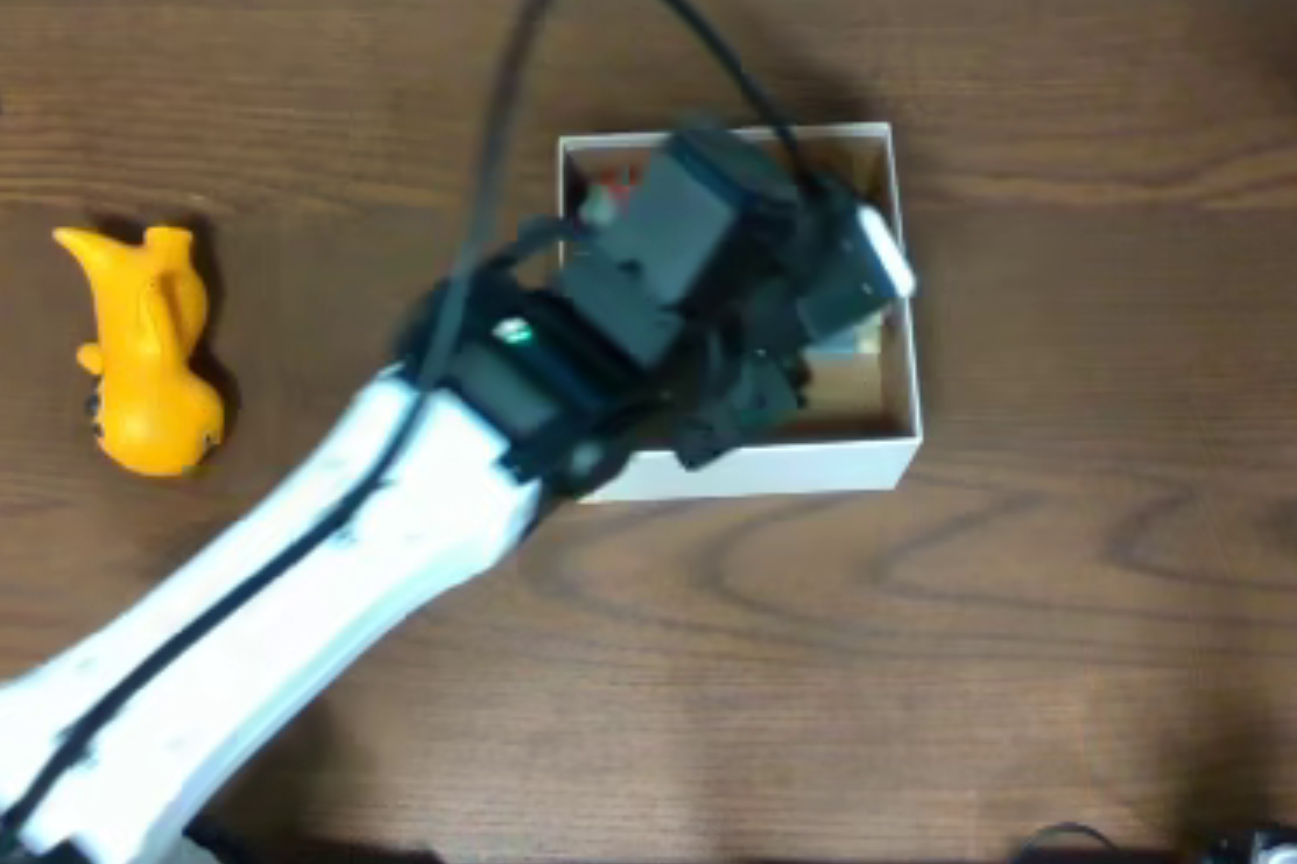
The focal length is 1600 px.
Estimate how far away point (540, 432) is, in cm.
50.9
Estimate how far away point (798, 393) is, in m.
0.670
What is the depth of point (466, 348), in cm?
52.1
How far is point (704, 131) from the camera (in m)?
0.573
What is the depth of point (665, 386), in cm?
60.1
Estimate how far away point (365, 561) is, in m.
0.471
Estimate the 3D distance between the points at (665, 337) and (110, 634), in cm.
21.2
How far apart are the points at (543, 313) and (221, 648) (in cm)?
15.9
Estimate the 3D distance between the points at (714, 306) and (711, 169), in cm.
5.8
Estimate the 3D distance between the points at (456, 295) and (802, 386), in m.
0.188
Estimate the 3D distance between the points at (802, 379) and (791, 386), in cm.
0.9
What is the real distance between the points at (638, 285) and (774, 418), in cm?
13.9
